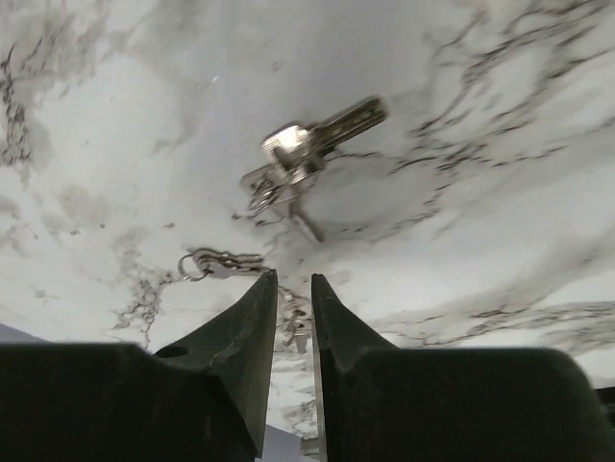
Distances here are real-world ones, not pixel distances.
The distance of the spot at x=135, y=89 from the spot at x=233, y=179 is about 4.2 centimetres.
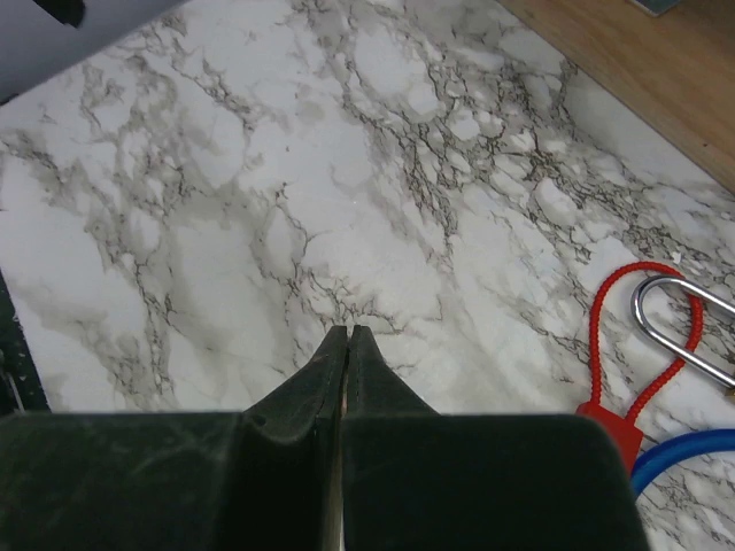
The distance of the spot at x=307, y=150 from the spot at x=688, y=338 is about 29.3 centimetres.
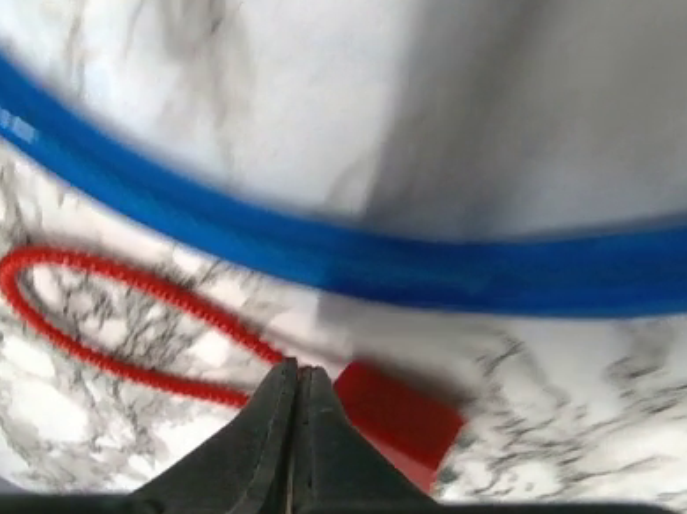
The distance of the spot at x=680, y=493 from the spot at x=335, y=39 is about 12.5 centimetres.
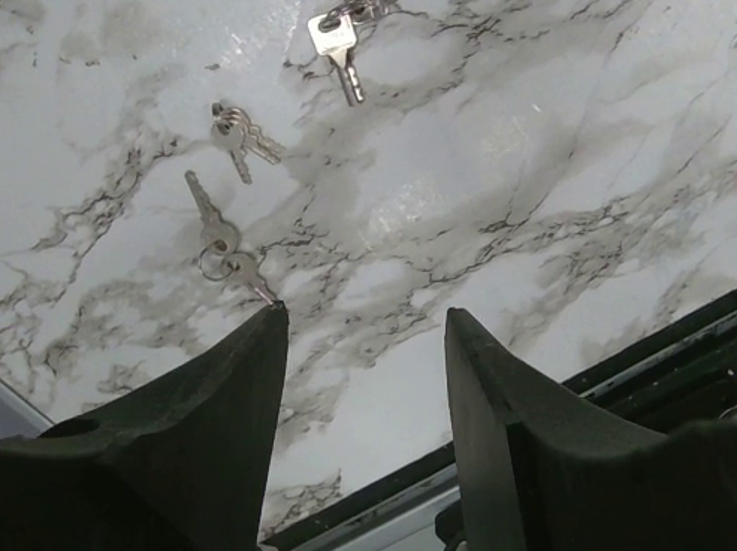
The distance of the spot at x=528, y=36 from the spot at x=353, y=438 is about 23.9 centimetres.
